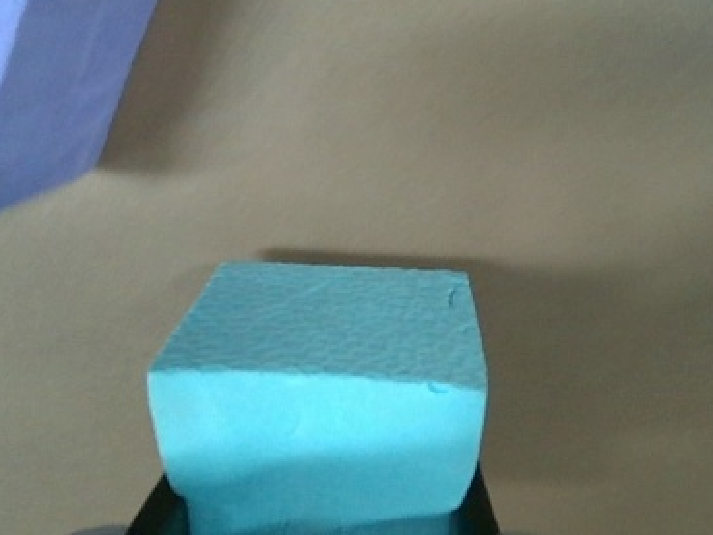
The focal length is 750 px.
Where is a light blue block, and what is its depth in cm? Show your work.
Position in the image: (320, 390)
Opposite edges: (163, 457), (472, 473)
Apparent size = √((472 − 163)² + (473 − 457)²) = 309 px
Physical size ≈ 5.5 cm
Depth = focal length × physical size / apparent size = 750 × 5.5 / 309 = 13.3 cm
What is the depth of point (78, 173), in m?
0.184
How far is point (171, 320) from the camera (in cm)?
20.3
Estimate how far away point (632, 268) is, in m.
0.192
